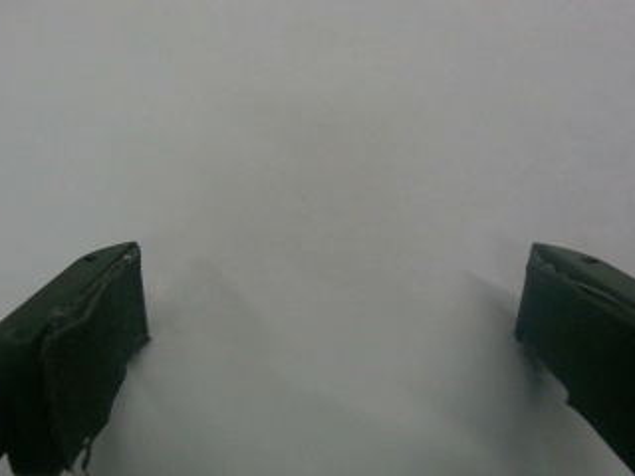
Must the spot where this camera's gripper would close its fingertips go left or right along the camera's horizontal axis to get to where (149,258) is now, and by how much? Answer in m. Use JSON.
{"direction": "left", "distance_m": 0.045}

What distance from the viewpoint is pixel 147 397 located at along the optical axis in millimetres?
92

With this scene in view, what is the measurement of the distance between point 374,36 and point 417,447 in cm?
12.7

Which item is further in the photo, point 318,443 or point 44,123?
point 44,123

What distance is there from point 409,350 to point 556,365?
0.03 m

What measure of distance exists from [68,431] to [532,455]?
0.09 metres

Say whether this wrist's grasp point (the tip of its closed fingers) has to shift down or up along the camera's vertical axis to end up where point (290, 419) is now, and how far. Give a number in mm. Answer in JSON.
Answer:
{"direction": "down", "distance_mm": 32}

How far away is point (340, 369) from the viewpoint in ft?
0.32

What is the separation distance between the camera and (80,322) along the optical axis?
60 millimetres

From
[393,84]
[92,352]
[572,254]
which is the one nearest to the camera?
[92,352]

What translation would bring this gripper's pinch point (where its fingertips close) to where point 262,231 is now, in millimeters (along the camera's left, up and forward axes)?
(17, 8, 0)

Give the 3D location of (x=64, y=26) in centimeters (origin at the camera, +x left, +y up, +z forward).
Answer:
(9.1, 7.6, 14.9)

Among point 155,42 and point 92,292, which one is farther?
point 155,42

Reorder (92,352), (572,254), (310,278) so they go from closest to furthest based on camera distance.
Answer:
(92,352) → (572,254) → (310,278)

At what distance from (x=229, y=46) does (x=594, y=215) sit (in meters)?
0.12

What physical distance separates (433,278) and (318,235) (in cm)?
3.1

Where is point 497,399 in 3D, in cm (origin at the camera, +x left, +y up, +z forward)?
(-3.9, -3.5, 9.6)

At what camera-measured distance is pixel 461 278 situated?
109 mm

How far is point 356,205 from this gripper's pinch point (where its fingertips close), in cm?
1.8

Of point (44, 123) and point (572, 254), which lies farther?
point (44, 123)

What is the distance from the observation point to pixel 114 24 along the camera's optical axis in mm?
151

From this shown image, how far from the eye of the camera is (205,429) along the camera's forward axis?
89 millimetres

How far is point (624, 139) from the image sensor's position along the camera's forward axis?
134 mm

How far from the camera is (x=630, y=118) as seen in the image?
138 mm

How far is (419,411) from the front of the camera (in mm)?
94

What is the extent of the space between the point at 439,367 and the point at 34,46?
165 millimetres

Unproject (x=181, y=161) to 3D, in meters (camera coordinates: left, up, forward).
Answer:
(0.039, 0.022, 0.122)
